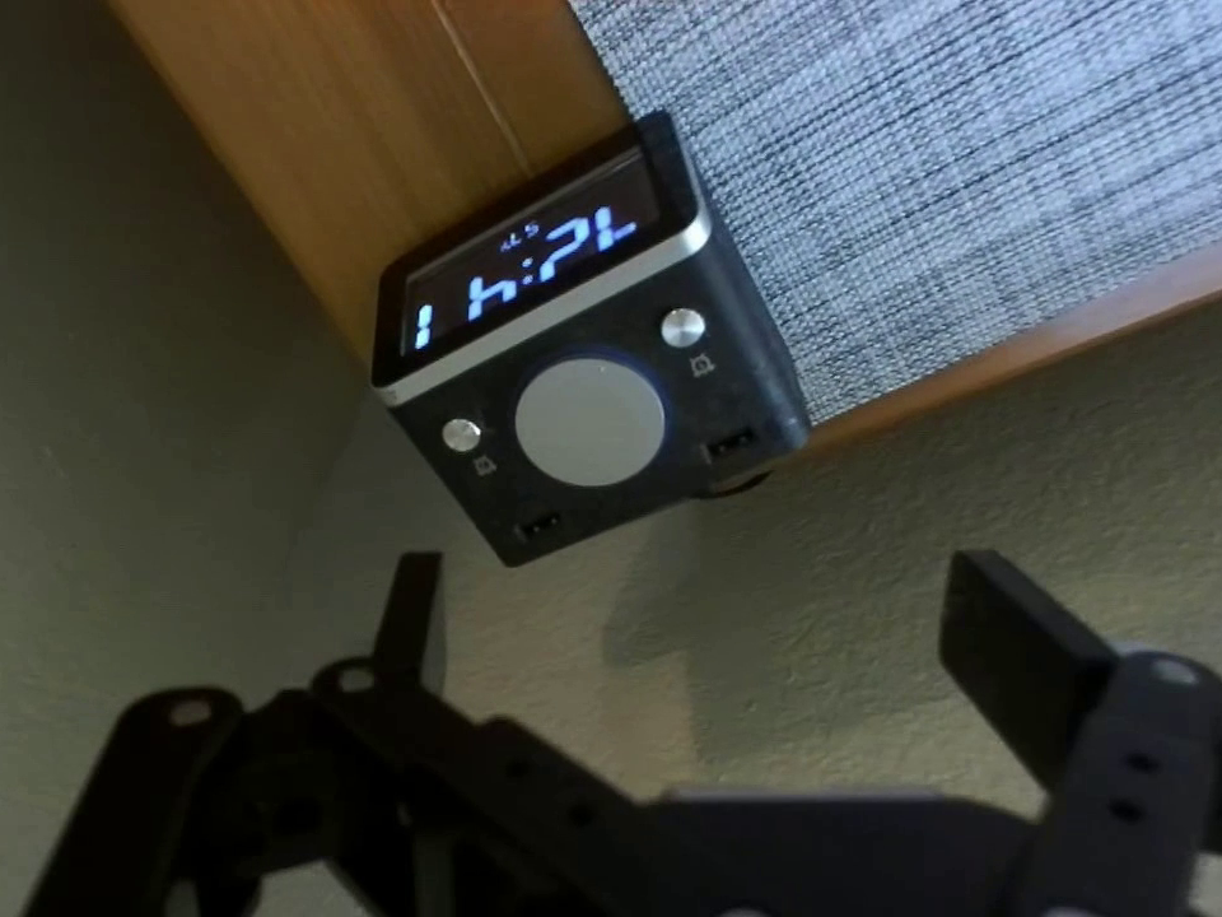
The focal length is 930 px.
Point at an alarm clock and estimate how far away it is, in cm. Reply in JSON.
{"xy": [479, 387], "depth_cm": 24.8}
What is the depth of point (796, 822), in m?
0.093
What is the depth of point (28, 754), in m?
0.445
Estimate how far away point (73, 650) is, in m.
0.483
